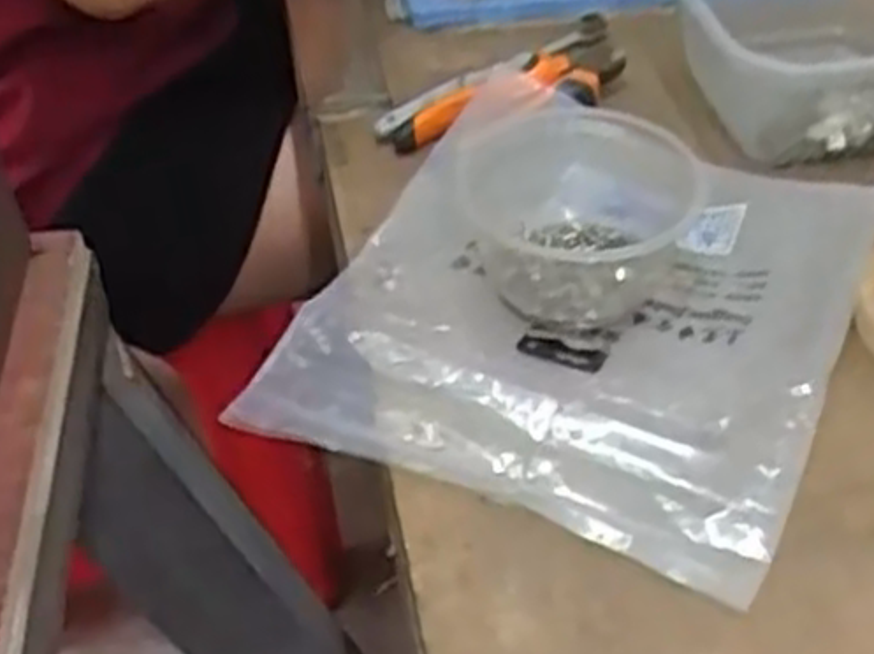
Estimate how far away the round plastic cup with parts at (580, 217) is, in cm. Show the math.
Opposite edges: (457, 198), (706, 198)
True size ~ 12.2 cm
Size in the image = 706 - 457 = 249 px
Focal length ~ 1210 px
Depth = focal length * true size / size in the image = 1210 * 12.2 / 249 = 59.3 cm
